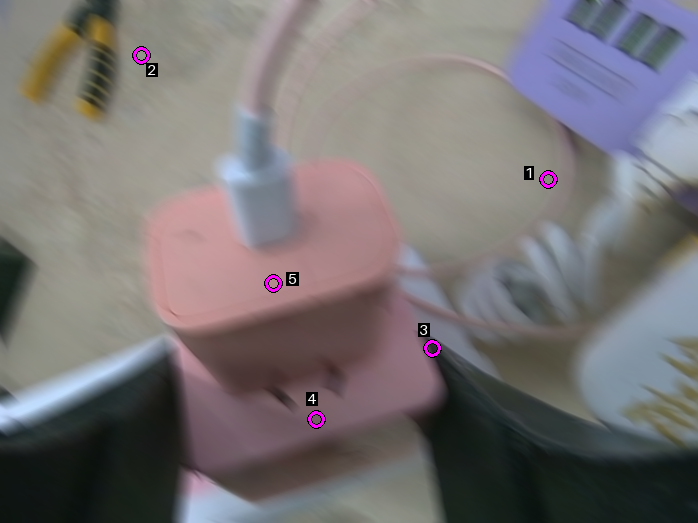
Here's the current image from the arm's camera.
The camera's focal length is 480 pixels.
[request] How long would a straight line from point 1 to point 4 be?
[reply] about 6.5 inches
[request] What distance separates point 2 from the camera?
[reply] about 14.0 inches
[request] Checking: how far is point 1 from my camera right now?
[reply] about 8.6 inches
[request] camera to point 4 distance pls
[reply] about 4.2 inches
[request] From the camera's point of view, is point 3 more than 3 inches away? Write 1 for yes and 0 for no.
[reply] 1
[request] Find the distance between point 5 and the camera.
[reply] about 3.3 inches
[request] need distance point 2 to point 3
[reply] about 13.5 inches
